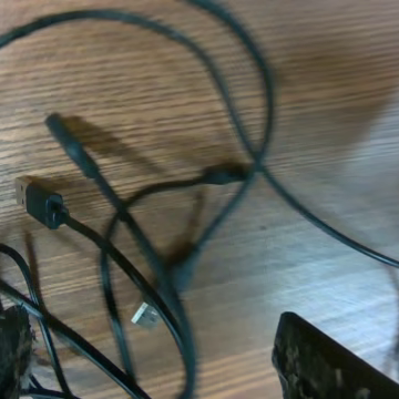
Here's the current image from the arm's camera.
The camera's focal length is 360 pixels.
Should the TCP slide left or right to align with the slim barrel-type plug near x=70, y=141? Easy: left.
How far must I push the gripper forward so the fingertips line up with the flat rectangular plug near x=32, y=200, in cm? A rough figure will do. Roughly 7 centimetres ahead of the tips.
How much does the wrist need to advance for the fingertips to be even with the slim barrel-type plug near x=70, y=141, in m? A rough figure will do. 0.08 metres along the approach axis.
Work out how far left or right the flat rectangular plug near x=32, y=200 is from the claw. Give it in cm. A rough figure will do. 5 centimetres to the left.
